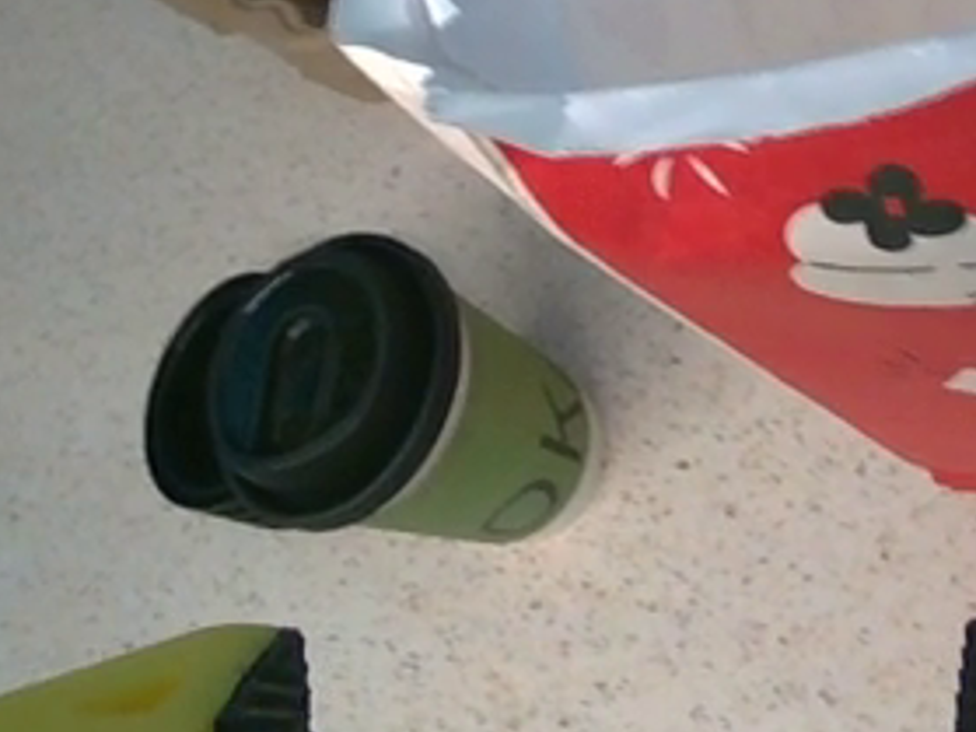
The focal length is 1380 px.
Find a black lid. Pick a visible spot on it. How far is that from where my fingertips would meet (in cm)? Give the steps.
Where the fingertips would meet: pixel (630, 688), depth ≈ 9.3 cm
Black lid: pixel (299, 408), depth ≈ 39.2 cm
Ahead = object depth - fingertip depth = 39.2 - 9.3 = 29.9 cm
Right of the fingertips ≈ -9.0 cm
Down from the fingertips ≈ 3.1 cm
Distance = sqrt(ahead^2 + right^2 + down^2) = sqrt(29.9^2 + (-9.0)^2 + 3.1^2) = 31.4 cm
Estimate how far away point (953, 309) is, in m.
0.24
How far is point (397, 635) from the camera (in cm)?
49.0
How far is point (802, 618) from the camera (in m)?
0.41
